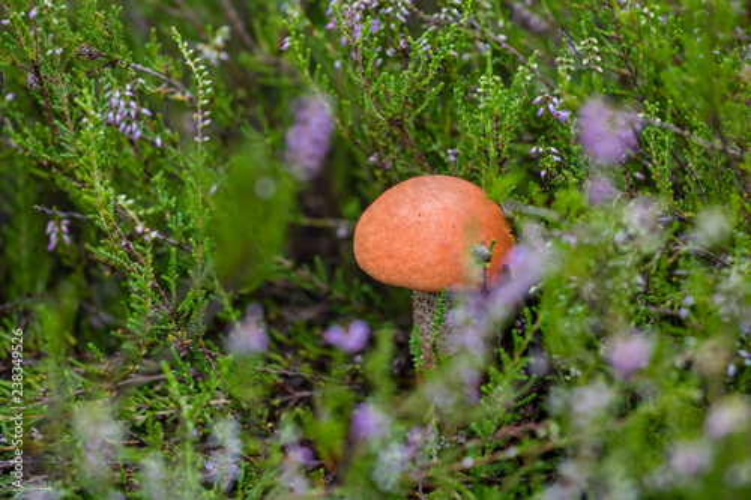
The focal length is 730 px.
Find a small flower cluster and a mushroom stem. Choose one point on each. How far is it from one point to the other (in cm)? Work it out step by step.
Small flower cluster: pixel (202, 89), depth ≈ 30.4 cm
Mushroom stem: pixel (428, 326), depth ≈ 34.2 cm
Offset across the image ≈ 14.2 cm
Depth offset = 34.2 − 30.4 = 3.8 cm
Total distance = √(offset across the image² + depth offset²) = √(14.2² + 3.8²) = 14.7 cm
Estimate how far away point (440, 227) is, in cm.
29.2
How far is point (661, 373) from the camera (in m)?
0.238
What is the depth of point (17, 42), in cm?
30.2
